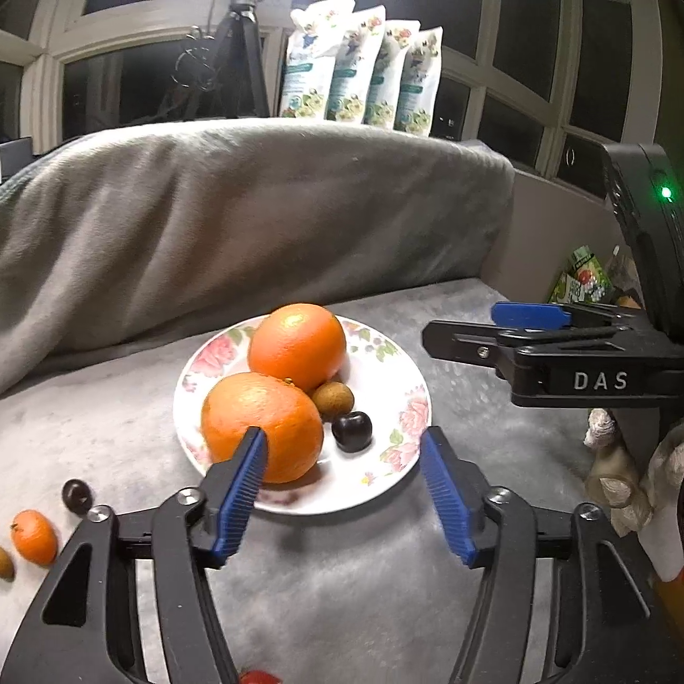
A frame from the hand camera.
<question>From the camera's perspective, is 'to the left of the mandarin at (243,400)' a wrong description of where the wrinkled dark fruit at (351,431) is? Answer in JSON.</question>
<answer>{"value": "yes"}</answer>
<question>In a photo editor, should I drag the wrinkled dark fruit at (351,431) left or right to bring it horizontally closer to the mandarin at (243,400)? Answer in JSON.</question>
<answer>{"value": "left"}</answer>
